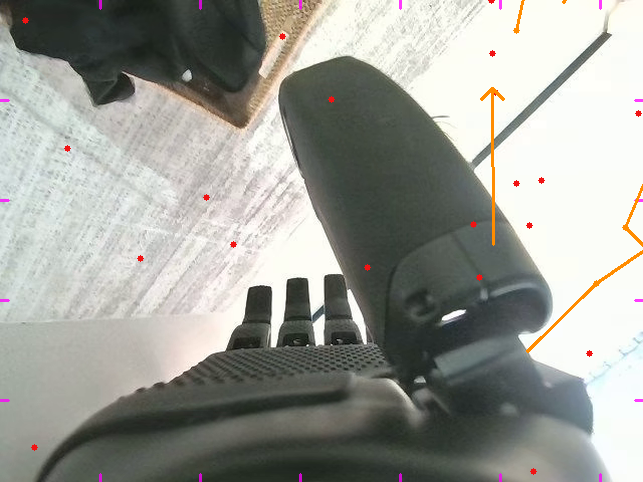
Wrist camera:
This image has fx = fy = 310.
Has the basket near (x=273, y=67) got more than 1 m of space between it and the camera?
Nope
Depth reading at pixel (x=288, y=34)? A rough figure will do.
0.59 m
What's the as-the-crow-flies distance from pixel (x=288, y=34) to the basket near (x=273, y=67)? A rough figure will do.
0.06 m
